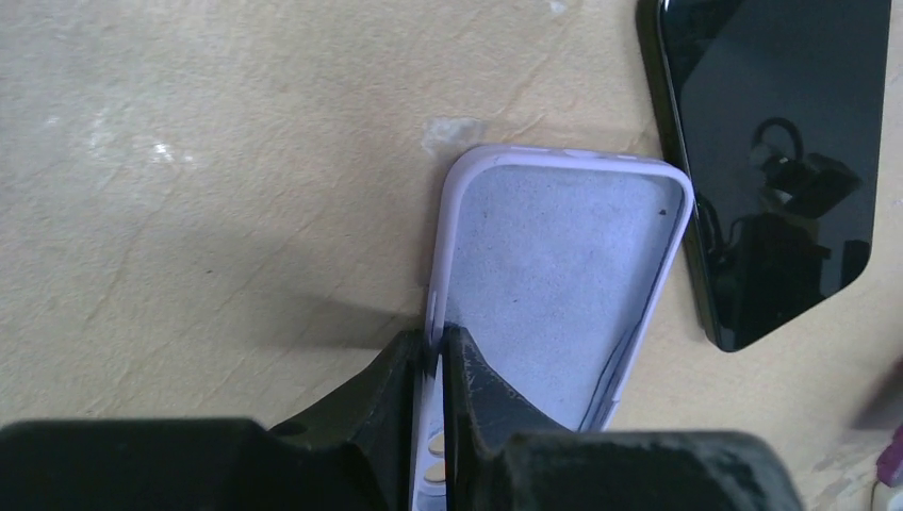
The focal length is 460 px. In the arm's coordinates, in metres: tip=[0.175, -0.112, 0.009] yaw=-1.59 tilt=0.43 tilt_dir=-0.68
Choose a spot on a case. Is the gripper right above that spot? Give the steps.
Case: at (562, 218)
Where the gripper would land: (433, 335)
Offset right in the picture: about 0.039 m
Offset up in the picture: about 0.038 m
Picture right, in the arm's axes = (cos(yaw), sin(yaw)) = (cos(-1.59), sin(-1.59)) = (-0.019, -1.000)
Picture up, in the arm's axes = (-sin(yaw), cos(yaw)) = (1.000, -0.019)
Move = offset right * picture right + offset up * picture up = 0.039 * (-0.019, -1.000) + 0.038 * (1.000, -0.019) = (0.037, -0.040) m
New position = tip + move = (0.175, -0.112) + (0.037, -0.040) = (0.212, -0.152) m
Distance to move = sqrt(0.037^2 + (-0.040)^2) = 0.054 m
Lined up (within 0.02 m)? 0.054 >= 0.02, so no
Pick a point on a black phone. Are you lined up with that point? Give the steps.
Black phone: at (766, 66)
Where the gripper would land: (433, 335)
Offset right in the picture: about 0.096 m
Offset up in the picture: about 0.081 m
Picture right, in the arm's axes = (cos(yaw), sin(yaw)) = (cos(-1.59), sin(-1.59)) = (-0.019, -1.000)
Picture up, in the arm's axes = (-sin(yaw), cos(yaw)) = (1.000, -0.019)
Move = offset right * picture right + offset up * picture up = 0.096 * (-0.019, -1.000) + 0.081 * (1.000, -0.019) = (0.079, -0.098) m
New position = tip + move = (0.175, -0.112) + (0.079, -0.098) = (0.254, -0.210) m
Distance to move = sqrt(0.079^2 + (-0.098)^2) = 0.126 m
Lined up (within 0.02 m)? 0.126 >= 0.02, so no
